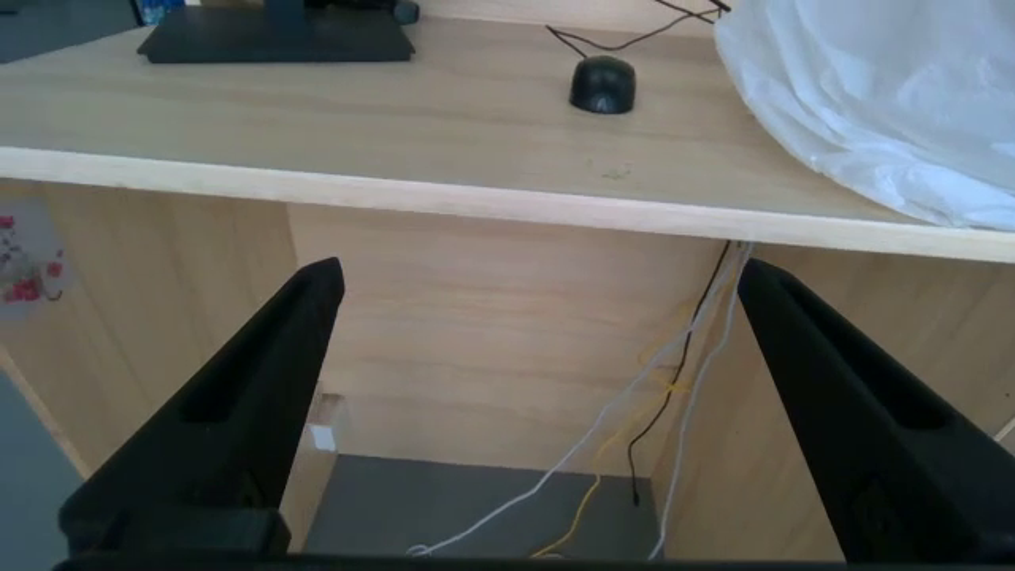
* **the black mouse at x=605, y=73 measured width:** 48 mm
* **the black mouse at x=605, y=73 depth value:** 377 mm
